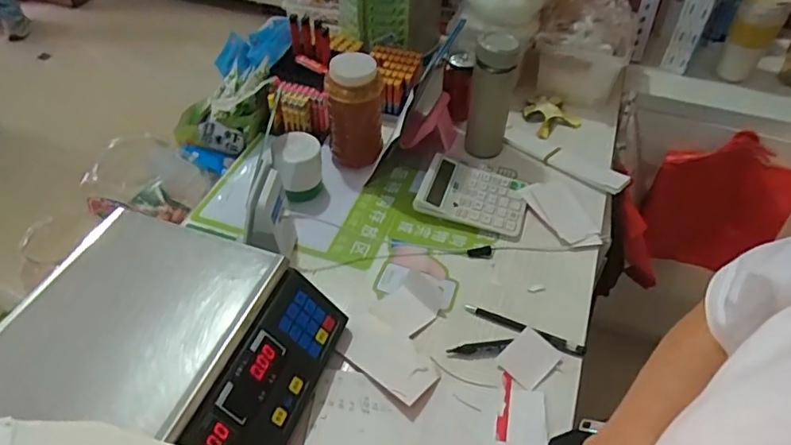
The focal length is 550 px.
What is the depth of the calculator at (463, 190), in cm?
85.5
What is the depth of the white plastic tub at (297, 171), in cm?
84.7
